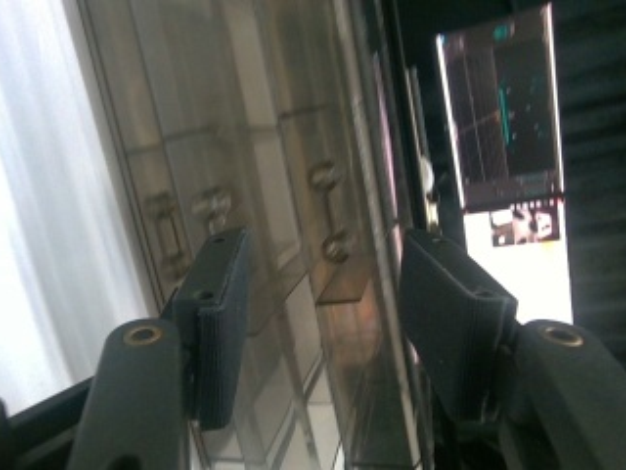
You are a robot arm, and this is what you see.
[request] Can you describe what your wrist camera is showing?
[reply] My two dark gripper fingers are in front of a clear, see-through plastic unit with knob-like handles, with a bright whitish area on the left and lit screens against a dark background on the right.
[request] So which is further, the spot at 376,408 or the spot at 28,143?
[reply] The spot at 376,408
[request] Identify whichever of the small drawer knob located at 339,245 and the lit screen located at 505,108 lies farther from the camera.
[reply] The lit screen
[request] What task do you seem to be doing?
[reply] I seem to be reaching towards a clear plastic container with handles, perhaps to open or close part of it.
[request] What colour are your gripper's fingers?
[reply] Dark grey or black.
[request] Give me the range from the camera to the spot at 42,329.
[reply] Approx. 12.6 cm
